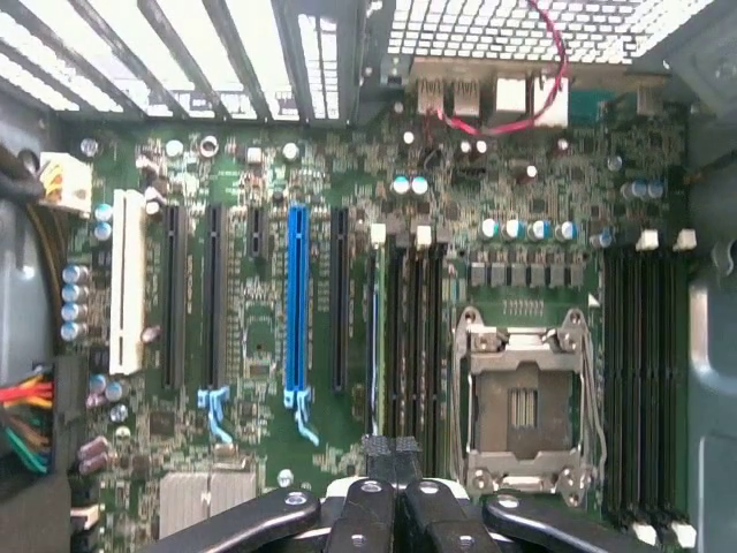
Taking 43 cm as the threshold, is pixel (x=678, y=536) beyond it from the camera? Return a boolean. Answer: false
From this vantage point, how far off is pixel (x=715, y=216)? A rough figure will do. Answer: Its depth is about 0.23 m.
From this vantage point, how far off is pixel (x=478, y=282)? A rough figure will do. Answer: I'd estimate 0.23 m.
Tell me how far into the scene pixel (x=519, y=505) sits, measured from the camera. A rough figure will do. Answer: It's roughly 0.09 m from the lens.
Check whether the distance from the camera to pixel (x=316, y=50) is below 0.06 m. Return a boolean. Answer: false
